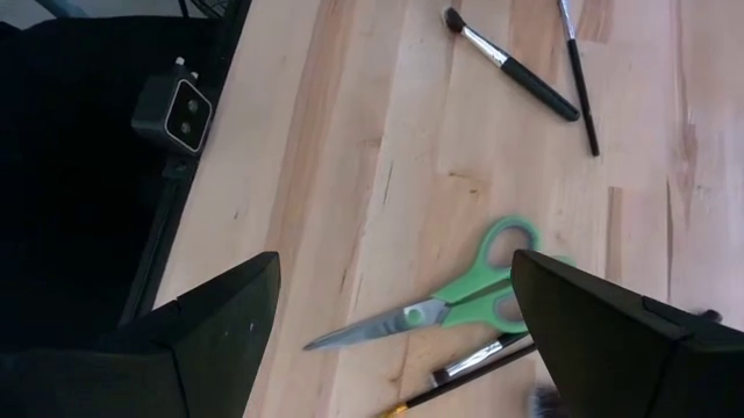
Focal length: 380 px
(1) The brush at (523, 76) - up or down from the gripper's centerline in the wrist image?
Solution: Up
(2) How far ahead of your fingertips is the green scissors at (450, 309), counting only the way the gripper faces?
Solution: 12.0 cm
(3) if the hand moves 53 cm straight ahead, does it still fall short of the brush at (523, 76)
Solution: Nope
(4) How far should the hand move laterally to line up with the green scissors at (450, 309)?
Solution: Right: 4.3 cm
